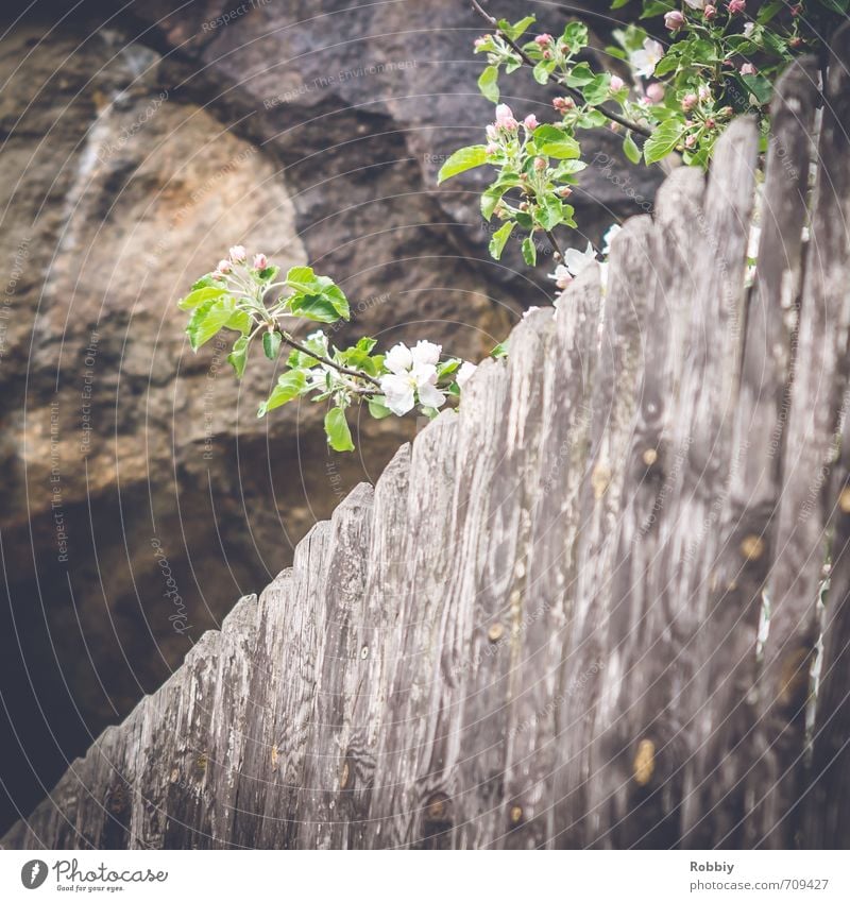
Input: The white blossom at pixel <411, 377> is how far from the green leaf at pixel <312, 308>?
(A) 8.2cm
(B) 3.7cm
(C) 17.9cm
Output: A
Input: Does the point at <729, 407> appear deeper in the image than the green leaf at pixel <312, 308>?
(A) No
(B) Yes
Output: A
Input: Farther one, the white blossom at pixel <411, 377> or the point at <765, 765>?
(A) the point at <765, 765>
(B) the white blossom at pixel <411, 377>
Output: B
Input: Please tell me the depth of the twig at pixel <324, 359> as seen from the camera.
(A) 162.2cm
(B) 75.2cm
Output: B
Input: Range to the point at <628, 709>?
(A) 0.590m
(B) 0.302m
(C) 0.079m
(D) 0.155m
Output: A
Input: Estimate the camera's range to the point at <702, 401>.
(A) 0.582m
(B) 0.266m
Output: A
